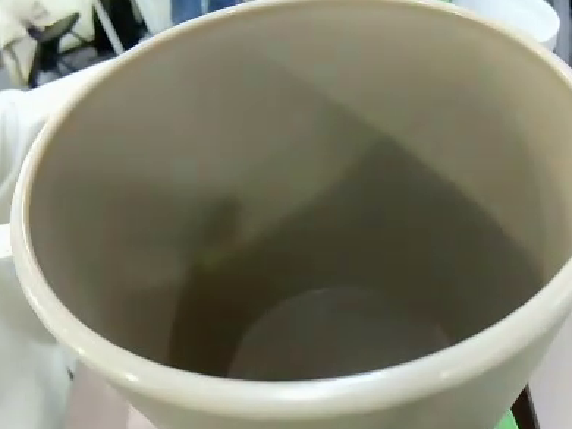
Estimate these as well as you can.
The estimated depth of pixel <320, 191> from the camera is 14 centimetres.
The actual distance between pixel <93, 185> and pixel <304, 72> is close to 5 centimetres.
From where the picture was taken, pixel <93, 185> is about 10 centimetres away.
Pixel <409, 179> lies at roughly 13 centimetres from the camera.
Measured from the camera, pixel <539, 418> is 37 centimetres away.
